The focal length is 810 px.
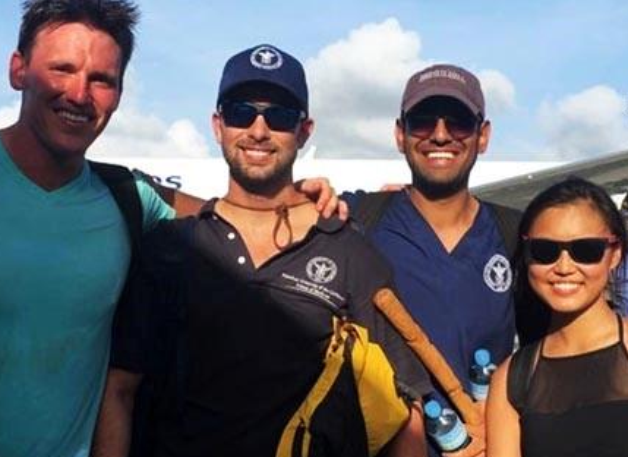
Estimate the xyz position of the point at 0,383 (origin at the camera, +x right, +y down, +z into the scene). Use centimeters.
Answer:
(-94, 46, 243)

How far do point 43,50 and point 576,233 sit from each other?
1.83 metres

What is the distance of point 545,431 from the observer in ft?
7.54

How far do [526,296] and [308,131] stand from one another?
0.99 meters

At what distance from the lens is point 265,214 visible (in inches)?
109

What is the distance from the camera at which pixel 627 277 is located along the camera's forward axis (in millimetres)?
2784

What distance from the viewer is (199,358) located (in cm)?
251

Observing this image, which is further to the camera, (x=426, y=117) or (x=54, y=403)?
(x=426, y=117)

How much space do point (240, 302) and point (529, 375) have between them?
36.3 inches

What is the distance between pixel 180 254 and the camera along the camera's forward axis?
104 inches

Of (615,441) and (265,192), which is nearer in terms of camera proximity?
(615,441)

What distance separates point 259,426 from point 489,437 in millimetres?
705

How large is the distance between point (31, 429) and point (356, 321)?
1.06 m

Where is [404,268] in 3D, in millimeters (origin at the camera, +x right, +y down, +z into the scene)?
(331, 147, 2922)

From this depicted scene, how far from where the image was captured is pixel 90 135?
2711 millimetres

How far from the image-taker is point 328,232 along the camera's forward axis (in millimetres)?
2716

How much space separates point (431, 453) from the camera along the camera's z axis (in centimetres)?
277

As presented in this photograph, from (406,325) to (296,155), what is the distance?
27.5 inches

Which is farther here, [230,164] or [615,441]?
[230,164]

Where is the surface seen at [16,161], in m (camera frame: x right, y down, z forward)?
(-0.96, -0.21, 2.65)

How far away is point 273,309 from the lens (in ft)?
8.37
